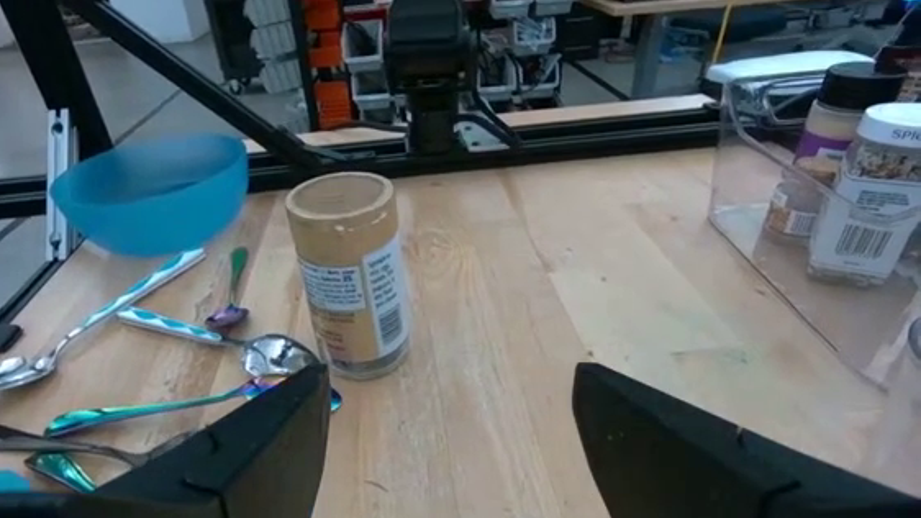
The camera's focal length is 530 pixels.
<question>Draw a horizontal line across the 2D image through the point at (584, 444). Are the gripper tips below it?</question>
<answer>No.</answer>
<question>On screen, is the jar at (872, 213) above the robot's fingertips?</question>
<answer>Yes.</answer>
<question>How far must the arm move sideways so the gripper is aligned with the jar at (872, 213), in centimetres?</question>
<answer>25.7 cm right, more or less.</answer>
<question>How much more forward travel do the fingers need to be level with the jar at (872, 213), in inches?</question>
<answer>Looks like 7.8 in.</answer>
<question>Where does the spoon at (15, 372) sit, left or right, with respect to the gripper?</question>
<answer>Confirmed: left.</answer>
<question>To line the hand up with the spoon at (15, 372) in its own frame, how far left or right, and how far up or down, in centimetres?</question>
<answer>Move the gripper 25.5 cm left and 11.0 cm down.</answer>
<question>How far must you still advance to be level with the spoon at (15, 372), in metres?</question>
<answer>Around 0.198 m forward.</answer>
